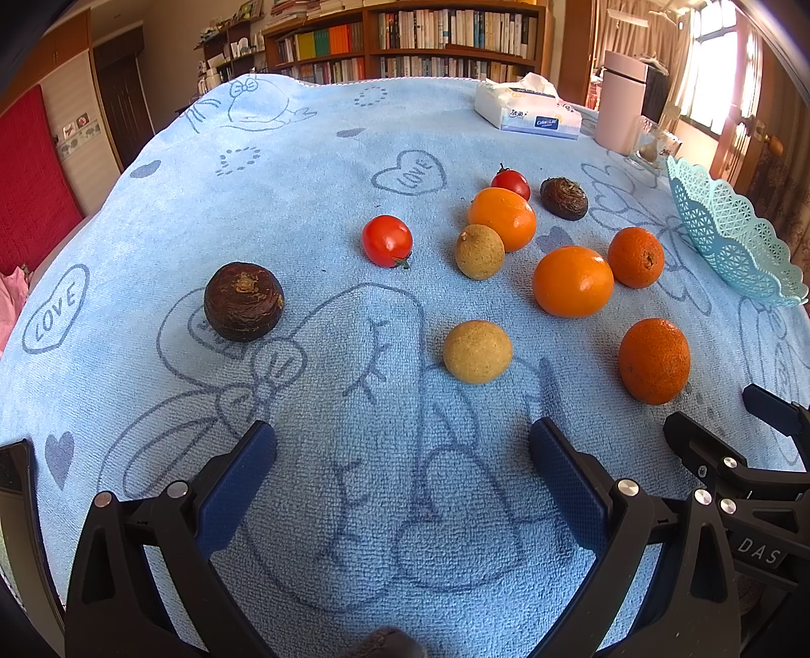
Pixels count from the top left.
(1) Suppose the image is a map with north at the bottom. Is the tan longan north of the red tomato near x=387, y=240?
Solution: yes
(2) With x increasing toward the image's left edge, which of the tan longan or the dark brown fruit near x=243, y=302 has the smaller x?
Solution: the tan longan
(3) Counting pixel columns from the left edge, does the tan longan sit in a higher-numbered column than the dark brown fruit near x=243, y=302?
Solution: yes
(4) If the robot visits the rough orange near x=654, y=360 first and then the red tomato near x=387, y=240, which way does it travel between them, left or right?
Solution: left
